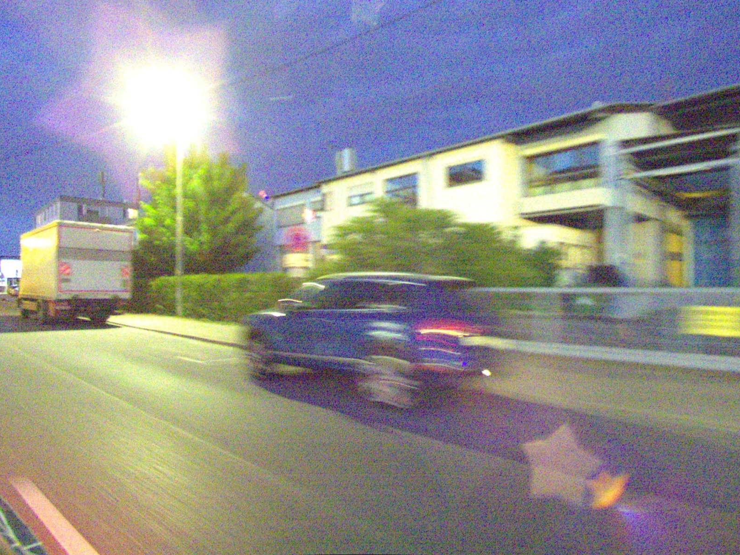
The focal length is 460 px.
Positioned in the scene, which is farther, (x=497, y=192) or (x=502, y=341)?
(x=497, y=192)

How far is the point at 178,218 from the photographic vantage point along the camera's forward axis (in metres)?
23.2

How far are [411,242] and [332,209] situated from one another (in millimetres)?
20744

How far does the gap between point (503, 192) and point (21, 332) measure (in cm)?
1993

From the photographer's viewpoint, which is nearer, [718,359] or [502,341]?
[502,341]

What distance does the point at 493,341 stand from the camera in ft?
19.5

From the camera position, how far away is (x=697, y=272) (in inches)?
1107

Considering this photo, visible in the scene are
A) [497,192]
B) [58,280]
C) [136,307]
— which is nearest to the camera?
[58,280]

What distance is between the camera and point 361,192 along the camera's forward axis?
29.2m

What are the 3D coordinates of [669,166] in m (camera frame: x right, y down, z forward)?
(14.27, -5.15, 22.26)

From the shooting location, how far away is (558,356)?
9.29 metres

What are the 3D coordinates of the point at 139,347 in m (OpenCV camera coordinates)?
(-5.63, 1.66, 11.16)

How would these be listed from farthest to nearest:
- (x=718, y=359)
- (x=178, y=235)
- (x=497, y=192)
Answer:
(x=497, y=192)
(x=178, y=235)
(x=718, y=359)

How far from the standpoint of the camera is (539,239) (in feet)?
69.6

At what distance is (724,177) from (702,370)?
2550 cm

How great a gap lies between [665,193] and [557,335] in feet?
64.3

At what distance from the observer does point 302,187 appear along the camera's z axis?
3564cm

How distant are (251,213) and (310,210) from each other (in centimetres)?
1014

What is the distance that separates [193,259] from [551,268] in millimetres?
16938

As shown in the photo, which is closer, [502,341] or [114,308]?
[502,341]

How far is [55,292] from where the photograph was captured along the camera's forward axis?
16.4 metres

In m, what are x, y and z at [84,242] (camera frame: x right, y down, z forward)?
(-10.69, -1.28, 17.08)

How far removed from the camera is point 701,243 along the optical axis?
28.0 metres
